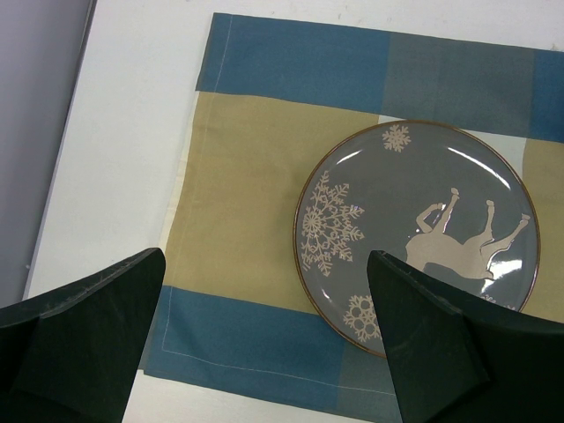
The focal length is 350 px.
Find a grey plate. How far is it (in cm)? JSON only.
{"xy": [414, 189], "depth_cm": 31.6}
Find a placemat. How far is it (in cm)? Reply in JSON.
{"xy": [286, 87], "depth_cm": 33.8}
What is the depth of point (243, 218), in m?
0.327
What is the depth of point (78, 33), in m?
0.392
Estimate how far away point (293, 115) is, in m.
0.335
